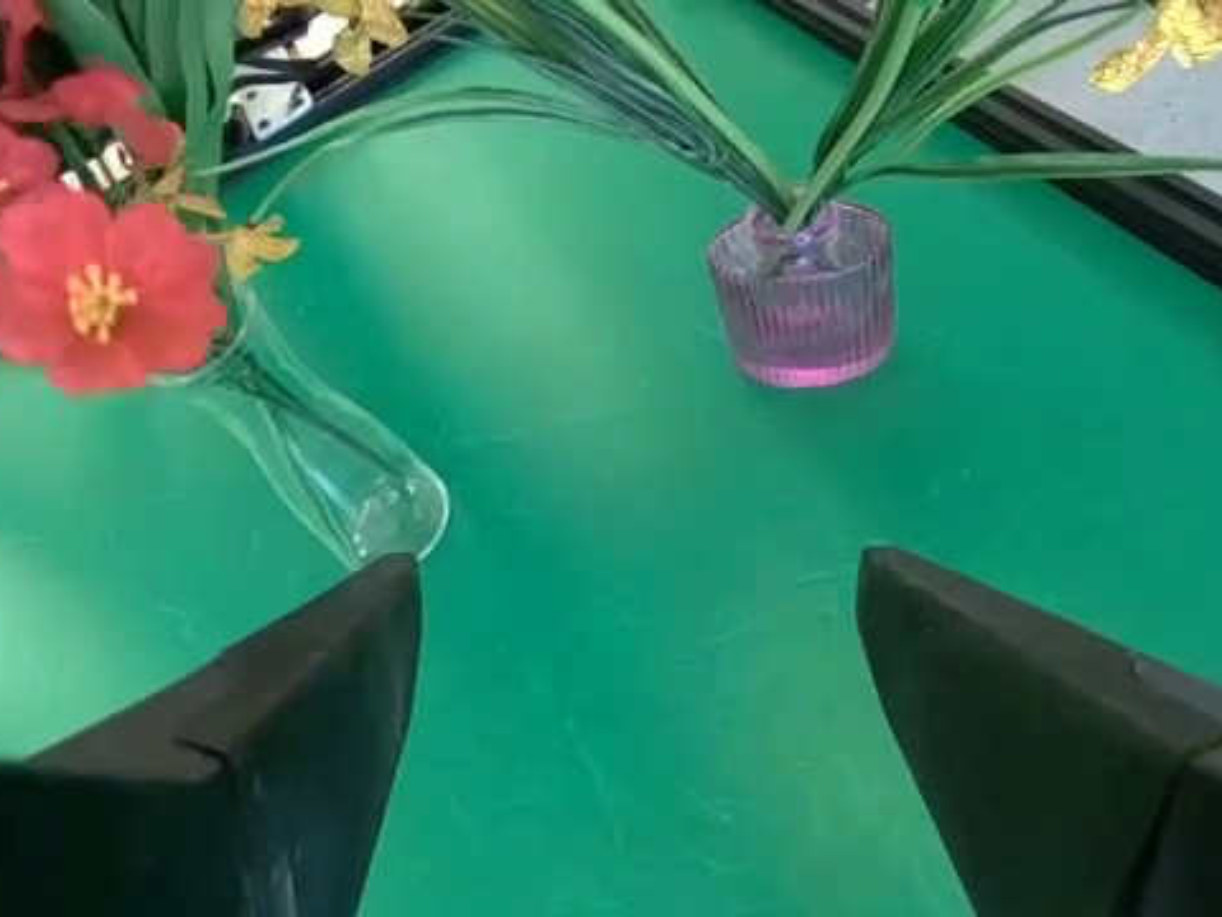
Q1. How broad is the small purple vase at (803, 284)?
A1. 6.7 cm

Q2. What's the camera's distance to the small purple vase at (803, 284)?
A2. 31.3 cm

